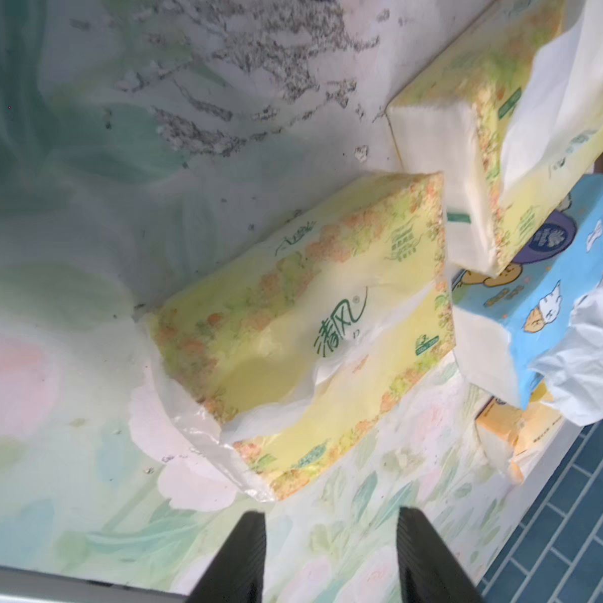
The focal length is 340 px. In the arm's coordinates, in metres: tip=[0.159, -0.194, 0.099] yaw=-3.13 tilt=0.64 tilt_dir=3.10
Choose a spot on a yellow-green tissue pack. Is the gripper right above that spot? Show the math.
Yellow-green tissue pack: at (297, 342)
Spot straight below the gripper: (268, 427)
Error right in the image ≈ 0.016 m
Error up in the image ≈ 0.026 m
Image right, in the arm's axes = (cos(yaw), sin(yaw)) = (cos(-3.13), sin(-3.13)) = (-1.000, -0.012)
Image up, in the arm's axes = (-sin(yaw), cos(yaw)) = (0.012, -1.000)
Move = error right × image right + error up × image up = 0.016 × (-1.000, -0.012) + 0.026 × (0.012, -1.000) = (-0.016, -0.026) m
New position = tip + move = (0.159, -0.194) + (-0.016, -0.026) = (0.143, -0.220) m
Distance to move = √((-0.016)² + (-0.026)²) = 0.031 m
Lined up (within 0.02 m)? 0.031 ≥ 0.02, so no
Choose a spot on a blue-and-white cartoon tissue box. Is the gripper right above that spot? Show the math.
Blue-and-white cartoon tissue box: at (511, 310)
Spot straight below the gripper: (268, 427)
Error right in the image ≈ 0.161 m
Error up in the image ≈ -0.003 m
Image right, in the arm's axes = (cos(yaw), sin(yaw)) = (cos(-3.13), sin(-3.13)) = (-1.000, -0.012)
Image up, in the arm's axes = (-sin(yaw), cos(yaw)) = (0.012, -1.000)
Move = error right × image right + error up × image up = 0.161 × (-1.000, -0.012) + (-0.003) × (0.012, -1.000) = (-0.161, 0.001) m
New position = tip + move = (0.159, -0.194) + (-0.161, 0.001) = (-0.002, -0.193) m
Distance to move = √((-0.161)² + 0.001²) = 0.161 m
Lined up (within 0.02 m)? 0.161 ≥ 0.02, so no
